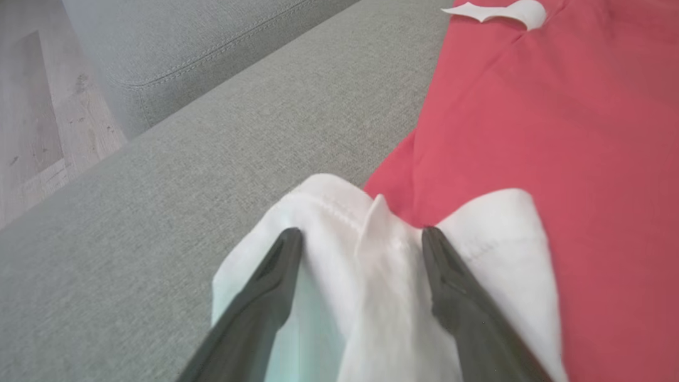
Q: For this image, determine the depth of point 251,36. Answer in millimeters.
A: 384 millimeters
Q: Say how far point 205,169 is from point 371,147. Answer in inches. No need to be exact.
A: 4 inches
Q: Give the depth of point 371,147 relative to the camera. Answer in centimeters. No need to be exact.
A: 16 centimeters
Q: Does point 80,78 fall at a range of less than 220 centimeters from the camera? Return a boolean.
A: true
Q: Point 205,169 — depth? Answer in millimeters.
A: 186 millimeters
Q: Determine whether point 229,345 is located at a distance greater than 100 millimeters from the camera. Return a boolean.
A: false
